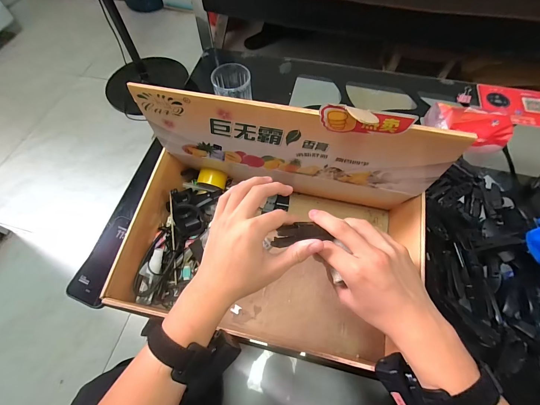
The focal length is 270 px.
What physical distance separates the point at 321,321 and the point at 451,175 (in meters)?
0.387

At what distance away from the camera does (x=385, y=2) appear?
134.8 centimetres

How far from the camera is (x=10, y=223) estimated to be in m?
1.038

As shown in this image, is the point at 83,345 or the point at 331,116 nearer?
the point at 331,116

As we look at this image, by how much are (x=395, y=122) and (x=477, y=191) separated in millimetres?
335

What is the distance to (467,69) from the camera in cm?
118.6

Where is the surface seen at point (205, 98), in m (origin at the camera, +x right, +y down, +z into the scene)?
(-0.078, -0.126, 0.330)

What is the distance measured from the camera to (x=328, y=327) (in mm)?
421

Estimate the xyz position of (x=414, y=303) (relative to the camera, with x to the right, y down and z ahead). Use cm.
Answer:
(14.0, 9.8, 26.4)

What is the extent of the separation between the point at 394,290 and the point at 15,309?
44.07 inches

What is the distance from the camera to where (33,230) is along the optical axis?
1.050 meters

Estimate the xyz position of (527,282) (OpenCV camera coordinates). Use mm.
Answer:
(417, 129, 440)

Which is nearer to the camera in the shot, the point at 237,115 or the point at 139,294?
the point at 237,115

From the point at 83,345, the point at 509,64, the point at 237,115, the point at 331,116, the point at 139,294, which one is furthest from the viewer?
the point at 509,64

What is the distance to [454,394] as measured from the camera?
0.777 feet

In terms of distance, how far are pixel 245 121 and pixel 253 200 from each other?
0.111m

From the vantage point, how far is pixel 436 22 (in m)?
1.110

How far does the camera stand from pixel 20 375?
787 millimetres

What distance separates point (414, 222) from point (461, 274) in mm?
114

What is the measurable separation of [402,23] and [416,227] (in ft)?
3.777

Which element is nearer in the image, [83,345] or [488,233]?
[488,233]

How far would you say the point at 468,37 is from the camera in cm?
110.5

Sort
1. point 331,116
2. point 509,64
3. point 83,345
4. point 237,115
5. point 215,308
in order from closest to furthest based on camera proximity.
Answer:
point 215,308
point 331,116
point 237,115
point 83,345
point 509,64
